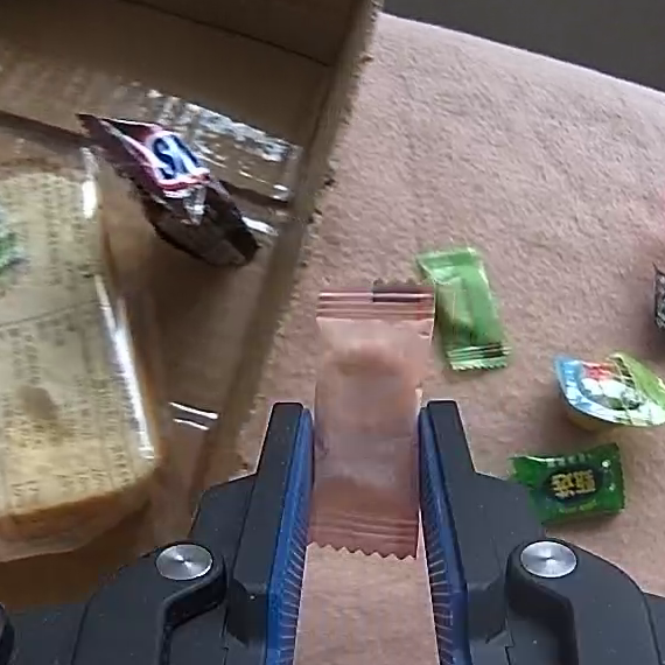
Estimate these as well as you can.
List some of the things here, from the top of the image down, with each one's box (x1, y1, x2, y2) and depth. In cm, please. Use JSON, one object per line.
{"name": "black candy wrapper", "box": [80, 113, 259, 267], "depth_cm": 17.5}
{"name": "green candy", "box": [416, 247, 510, 371], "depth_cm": 24.6}
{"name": "green candy", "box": [510, 443, 625, 524], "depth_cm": 22.5}

